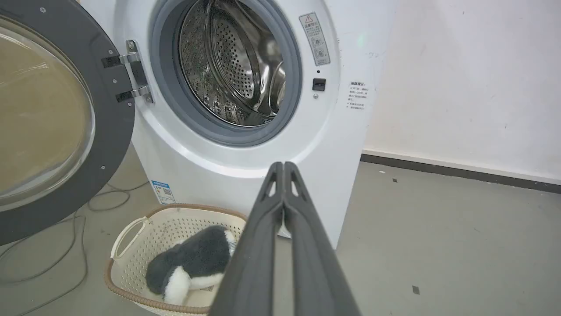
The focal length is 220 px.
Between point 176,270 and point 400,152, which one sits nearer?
point 176,270

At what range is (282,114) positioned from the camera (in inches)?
17.38

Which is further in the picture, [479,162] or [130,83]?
[479,162]

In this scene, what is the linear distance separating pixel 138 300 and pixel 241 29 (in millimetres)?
788

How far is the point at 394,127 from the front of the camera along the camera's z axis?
877mm

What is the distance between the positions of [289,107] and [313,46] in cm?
11.8

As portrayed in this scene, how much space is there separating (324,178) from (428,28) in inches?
24.66

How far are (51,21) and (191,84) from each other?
0.289 metres

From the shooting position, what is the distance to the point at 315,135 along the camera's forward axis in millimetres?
446

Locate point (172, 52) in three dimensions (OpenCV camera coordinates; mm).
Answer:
(-246, -239, 486)

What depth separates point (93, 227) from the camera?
71.5cm

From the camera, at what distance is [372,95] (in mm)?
355

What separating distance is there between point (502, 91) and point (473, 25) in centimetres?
25.5

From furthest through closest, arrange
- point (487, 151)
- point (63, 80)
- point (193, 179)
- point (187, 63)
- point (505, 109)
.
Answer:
1. point (487, 151)
2. point (505, 109)
3. point (193, 179)
4. point (187, 63)
5. point (63, 80)

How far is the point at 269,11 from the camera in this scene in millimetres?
346

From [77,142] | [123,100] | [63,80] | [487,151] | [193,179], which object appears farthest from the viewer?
[487,151]

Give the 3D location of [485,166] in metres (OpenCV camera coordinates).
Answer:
(0.850, 0.038, 0.854)

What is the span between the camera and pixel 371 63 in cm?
33.0

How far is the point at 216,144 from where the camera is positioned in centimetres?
54.4

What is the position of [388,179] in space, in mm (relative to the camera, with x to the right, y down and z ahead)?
(467, 98, 917)

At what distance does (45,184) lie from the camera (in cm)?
38.2

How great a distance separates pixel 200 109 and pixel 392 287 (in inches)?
27.39

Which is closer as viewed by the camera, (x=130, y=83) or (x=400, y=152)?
(x=130, y=83)
